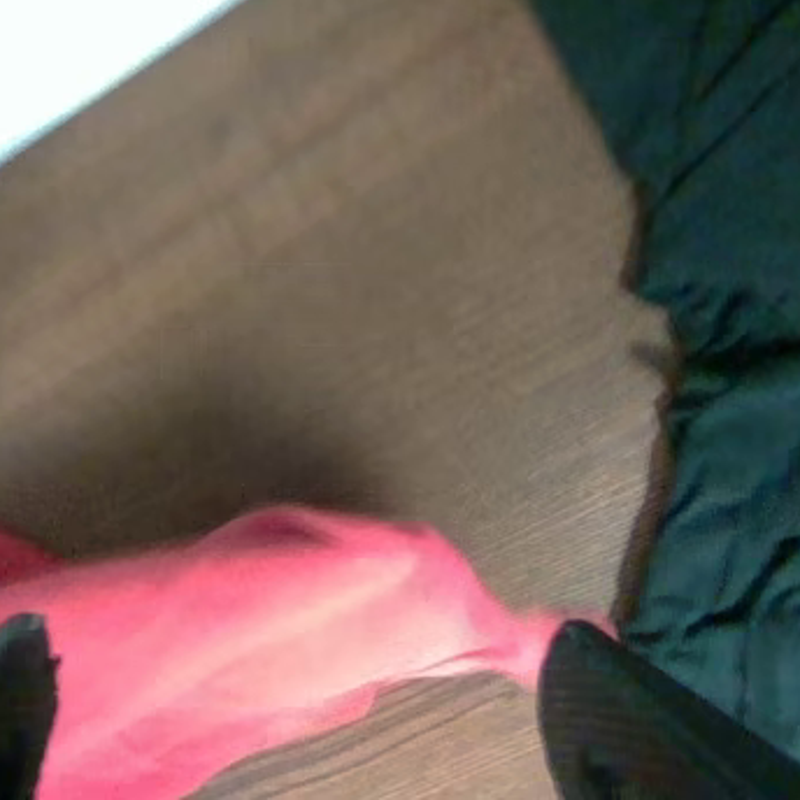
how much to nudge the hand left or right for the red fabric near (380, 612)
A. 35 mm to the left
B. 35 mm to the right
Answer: B.
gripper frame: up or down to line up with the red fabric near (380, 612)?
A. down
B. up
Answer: A.
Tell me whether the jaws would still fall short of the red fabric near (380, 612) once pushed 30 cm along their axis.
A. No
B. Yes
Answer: A.
